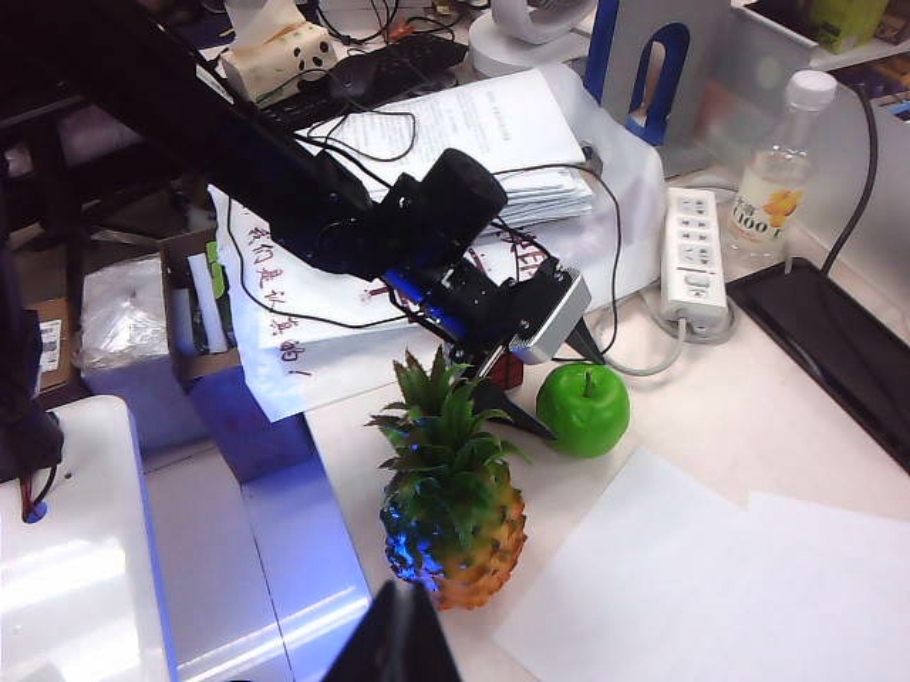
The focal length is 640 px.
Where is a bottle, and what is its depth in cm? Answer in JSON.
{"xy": [772, 188], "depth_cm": 64.7}
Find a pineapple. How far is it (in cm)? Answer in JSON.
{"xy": [452, 519], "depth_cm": 36.6}
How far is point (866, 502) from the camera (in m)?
0.541
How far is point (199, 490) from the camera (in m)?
1.367
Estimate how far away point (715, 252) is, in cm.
67.9
